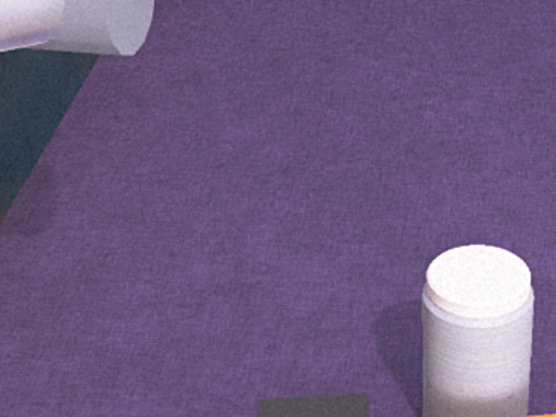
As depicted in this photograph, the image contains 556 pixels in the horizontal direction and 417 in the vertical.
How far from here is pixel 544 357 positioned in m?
1.15

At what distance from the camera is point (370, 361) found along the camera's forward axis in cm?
115.6

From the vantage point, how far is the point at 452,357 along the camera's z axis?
1.00 m

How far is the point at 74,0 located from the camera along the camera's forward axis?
806 mm

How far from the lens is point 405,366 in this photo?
114.8cm
